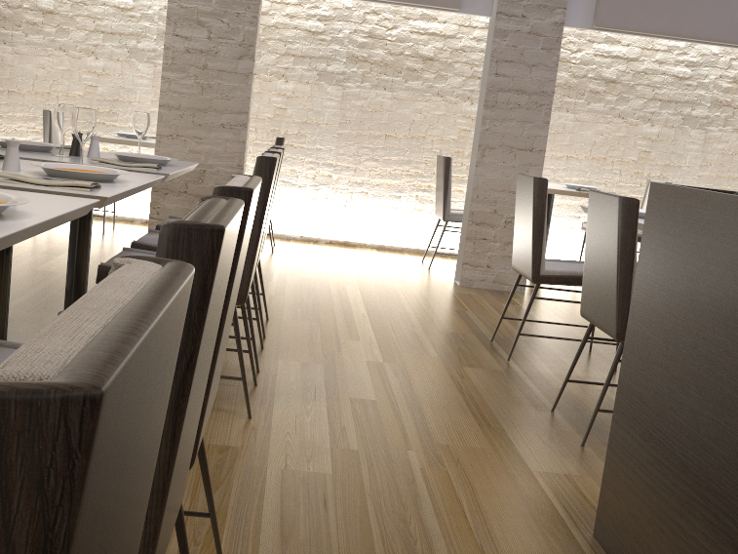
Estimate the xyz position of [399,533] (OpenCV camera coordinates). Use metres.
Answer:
(0.08, 0.67, 2.29)

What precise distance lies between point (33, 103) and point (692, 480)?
673cm

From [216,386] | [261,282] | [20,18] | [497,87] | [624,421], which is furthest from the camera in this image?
[20,18]

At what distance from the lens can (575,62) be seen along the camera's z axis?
756 centimetres

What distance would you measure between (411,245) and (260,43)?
7.23ft

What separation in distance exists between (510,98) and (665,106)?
2298 mm

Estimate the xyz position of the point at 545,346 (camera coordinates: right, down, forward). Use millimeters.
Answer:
(944, 372, 4680)

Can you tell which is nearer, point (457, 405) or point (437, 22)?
point (457, 405)

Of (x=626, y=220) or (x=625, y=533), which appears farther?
(x=626, y=220)

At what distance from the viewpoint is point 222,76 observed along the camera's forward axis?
5.91 metres

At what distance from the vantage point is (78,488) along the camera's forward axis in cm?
37

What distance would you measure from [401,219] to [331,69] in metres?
1.45

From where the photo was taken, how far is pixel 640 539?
2132mm

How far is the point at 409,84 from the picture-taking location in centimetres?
748

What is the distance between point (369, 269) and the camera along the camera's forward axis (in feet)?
21.4

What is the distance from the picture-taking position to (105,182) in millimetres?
2792

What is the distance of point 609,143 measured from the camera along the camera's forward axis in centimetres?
771

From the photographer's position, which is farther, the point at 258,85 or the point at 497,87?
the point at 258,85

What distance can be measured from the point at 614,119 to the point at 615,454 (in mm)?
5859

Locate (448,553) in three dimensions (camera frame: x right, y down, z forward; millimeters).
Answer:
(201, 697, 2216)

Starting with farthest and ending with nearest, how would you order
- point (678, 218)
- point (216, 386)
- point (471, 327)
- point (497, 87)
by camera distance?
point (497, 87) → point (471, 327) → point (678, 218) → point (216, 386)

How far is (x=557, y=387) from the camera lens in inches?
153

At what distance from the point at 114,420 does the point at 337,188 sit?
7227mm
